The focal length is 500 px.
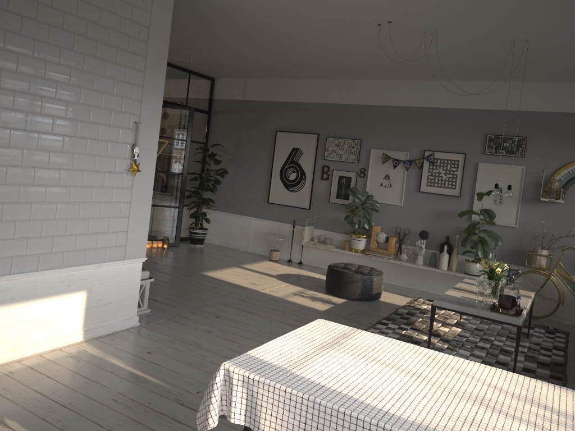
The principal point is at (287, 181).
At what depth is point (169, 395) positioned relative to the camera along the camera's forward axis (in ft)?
10.3

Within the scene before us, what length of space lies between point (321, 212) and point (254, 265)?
137cm

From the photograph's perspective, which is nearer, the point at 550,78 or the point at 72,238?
the point at 72,238

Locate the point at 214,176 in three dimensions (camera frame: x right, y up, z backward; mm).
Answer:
(-1248, 87, -8526)

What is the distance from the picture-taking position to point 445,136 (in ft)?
23.0

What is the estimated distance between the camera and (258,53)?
6688 millimetres

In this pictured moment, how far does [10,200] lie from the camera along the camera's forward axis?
3.23 metres

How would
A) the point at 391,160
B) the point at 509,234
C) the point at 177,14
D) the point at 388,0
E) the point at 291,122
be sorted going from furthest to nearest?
the point at 291,122 > the point at 391,160 > the point at 509,234 > the point at 177,14 > the point at 388,0

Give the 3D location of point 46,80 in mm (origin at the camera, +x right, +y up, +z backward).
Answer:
(-1620, 681, -3345)

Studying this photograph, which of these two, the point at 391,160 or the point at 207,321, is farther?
the point at 391,160

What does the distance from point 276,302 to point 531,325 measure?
9.80 ft

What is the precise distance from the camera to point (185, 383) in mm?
3321

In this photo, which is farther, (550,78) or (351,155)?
(351,155)

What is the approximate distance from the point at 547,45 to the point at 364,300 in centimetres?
341

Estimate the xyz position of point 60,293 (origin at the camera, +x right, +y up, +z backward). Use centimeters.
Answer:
(-167, -83, -366)

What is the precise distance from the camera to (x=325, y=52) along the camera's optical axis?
618 centimetres

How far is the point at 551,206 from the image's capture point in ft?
20.8

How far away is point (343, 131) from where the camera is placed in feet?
25.6

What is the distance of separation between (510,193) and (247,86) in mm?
5252

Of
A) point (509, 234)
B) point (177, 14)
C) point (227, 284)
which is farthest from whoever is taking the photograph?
point (509, 234)

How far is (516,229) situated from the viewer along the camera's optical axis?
21.4 ft

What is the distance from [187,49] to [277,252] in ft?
11.2

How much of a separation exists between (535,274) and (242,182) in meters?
4.77
